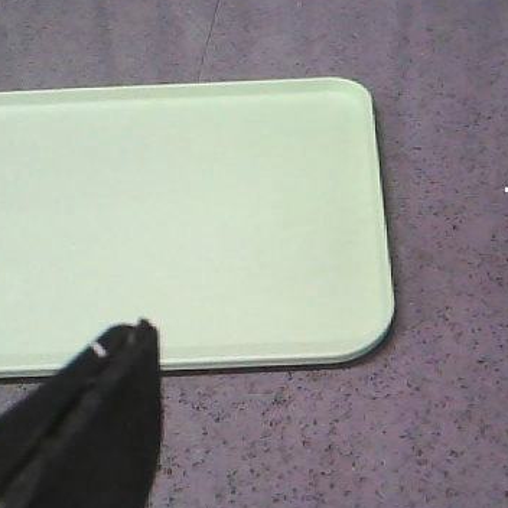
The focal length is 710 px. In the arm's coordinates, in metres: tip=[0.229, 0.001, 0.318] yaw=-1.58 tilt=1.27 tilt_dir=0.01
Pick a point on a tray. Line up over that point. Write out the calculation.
Tray: pixel (38, 220)
Spot straight below the gripper: below the picture
Gap right in the picture ≈ -0.206 m
Gap up in the picture ≈ 0.273 m
Picture right, in the arm's axes = (cos(yaw), sin(yaw)) = (cos(-1.58), sin(-1.58)) = (-0.009, -1.000)
Picture up, in the arm's axes = (-sin(yaw), cos(yaw)) = (1.000, -0.009)
Move = gap right · picture right + gap up · picture up = -0.206 · (-0.009, -1.000) + 0.273 · (1.000, -0.009) = (0.275, 0.204) m
New position = tip + move = (0.229, 0.001) + (0.275, 0.204) = (0.504, 0.205) m
Length of the move = √(0.275² + 0.204²) = 0.342 m
Lined up to begin with (within 0.02 m)? 0.342 ≥ 0.02, so no
